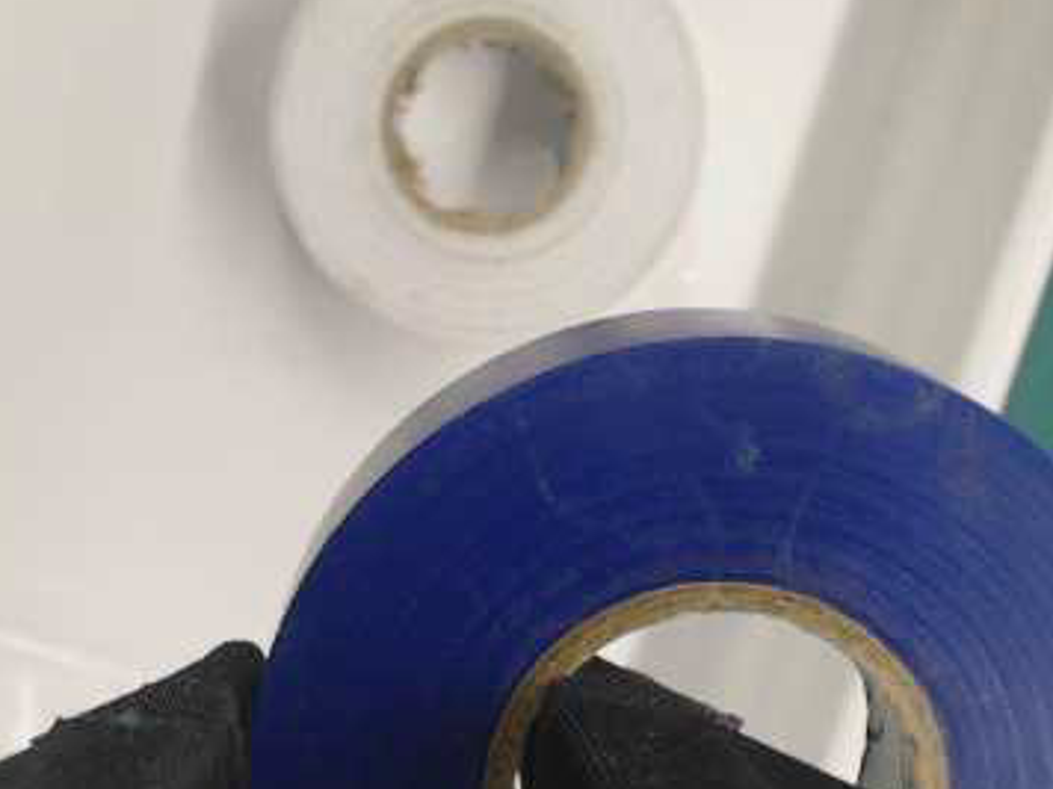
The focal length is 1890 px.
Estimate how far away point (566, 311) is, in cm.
34.0
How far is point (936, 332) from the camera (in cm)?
32.9
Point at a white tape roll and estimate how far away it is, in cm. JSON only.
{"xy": [442, 45], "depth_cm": 33.3}
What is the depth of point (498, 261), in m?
0.339
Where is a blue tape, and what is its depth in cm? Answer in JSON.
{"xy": [625, 459], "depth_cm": 14.0}
